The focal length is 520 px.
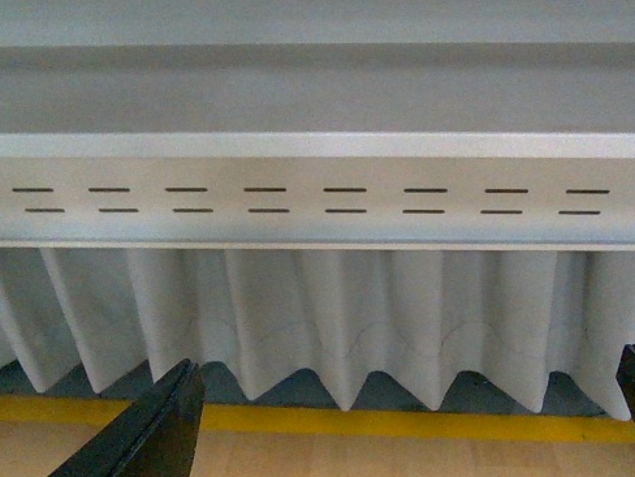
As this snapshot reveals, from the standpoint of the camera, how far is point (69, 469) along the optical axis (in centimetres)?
7.2

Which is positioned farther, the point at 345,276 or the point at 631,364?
the point at 345,276

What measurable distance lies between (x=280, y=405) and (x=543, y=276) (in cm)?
44.3

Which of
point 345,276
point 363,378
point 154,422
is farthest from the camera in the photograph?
point 363,378

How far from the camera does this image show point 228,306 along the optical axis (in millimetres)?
824

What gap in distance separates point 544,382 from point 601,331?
114 mm

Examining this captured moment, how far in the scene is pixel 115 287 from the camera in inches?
32.77

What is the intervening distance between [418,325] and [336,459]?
0.765ft

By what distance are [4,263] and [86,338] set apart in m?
0.163

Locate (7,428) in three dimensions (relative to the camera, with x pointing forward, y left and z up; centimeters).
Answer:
(82.0, 48.1, -29.4)

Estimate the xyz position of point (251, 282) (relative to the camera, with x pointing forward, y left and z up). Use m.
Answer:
(0.757, 0.094, -0.063)

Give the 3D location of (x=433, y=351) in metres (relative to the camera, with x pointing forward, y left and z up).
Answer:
(0.740, -0.169, -0.163)

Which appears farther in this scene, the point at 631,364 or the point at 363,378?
the point at 363,378

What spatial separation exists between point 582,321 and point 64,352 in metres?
0.835

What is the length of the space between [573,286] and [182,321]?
58.6cm

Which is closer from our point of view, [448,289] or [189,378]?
[189,378]

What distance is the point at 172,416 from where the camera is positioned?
86mm

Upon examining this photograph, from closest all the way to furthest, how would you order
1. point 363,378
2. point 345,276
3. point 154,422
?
point 154,422, point 345,276, point 363,378

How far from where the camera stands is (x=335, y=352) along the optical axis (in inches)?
30.03

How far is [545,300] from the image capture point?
700 millimetres

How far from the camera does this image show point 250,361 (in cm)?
80.6

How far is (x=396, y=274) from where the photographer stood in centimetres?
72.3

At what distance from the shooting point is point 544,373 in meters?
0.762
